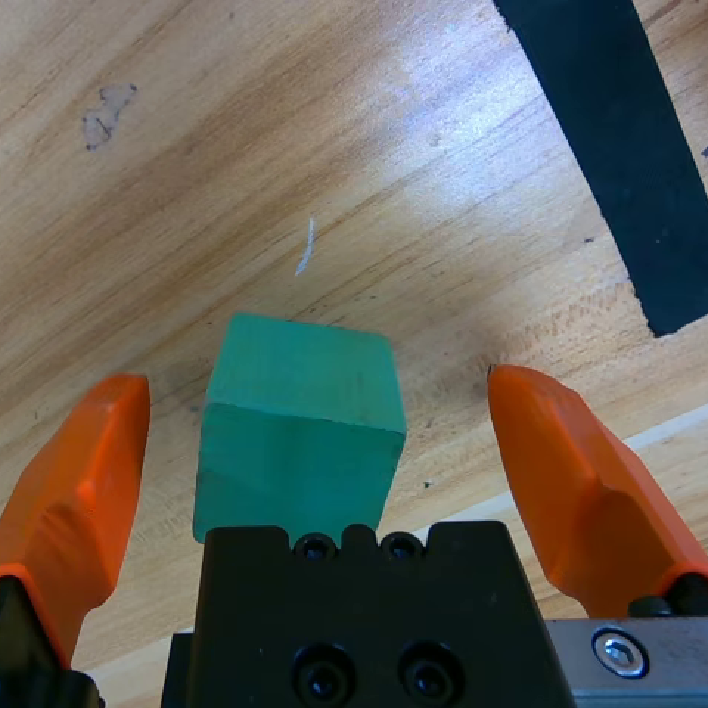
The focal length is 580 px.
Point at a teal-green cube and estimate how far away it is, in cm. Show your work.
Pixel: (303, 438)
Edges: (202, 425), (401, 447)
Size in pixels = √((401 − 202)² + (447 − 425)²) = 200 px
True size ≈ 4.0 cm
Distance from the camera = focal length × true size ÷ size in pixels = 580 × 4.0 ÷ 200 = 11.6 cm
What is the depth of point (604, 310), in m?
0.14
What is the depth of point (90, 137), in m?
0.13
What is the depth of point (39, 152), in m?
0.13
